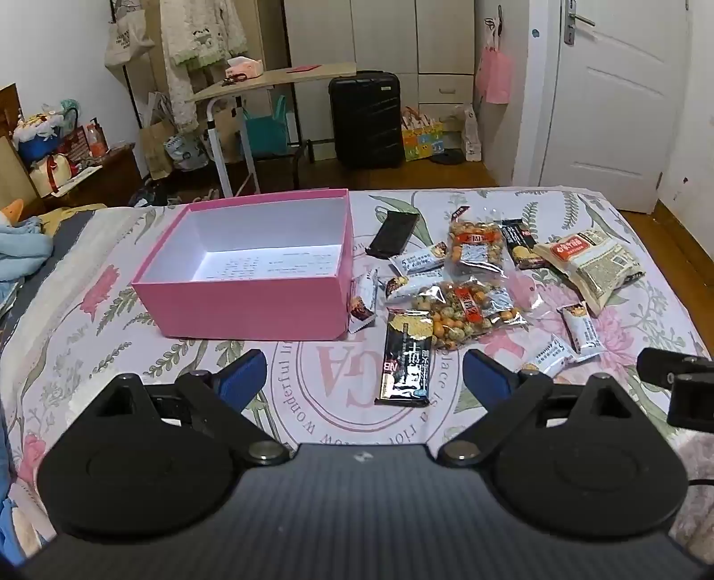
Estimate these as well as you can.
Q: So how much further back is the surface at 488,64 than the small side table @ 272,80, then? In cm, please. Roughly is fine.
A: 35
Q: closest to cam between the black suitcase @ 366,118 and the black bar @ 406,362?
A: black bar
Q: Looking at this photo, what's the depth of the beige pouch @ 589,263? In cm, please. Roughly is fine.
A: 43
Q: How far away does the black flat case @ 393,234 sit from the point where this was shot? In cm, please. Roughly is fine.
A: 57
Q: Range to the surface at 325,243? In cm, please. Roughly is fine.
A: 58
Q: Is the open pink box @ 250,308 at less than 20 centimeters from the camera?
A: no
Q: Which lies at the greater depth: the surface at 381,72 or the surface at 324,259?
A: surface at 381,72
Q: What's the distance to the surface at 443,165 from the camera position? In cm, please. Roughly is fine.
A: 183
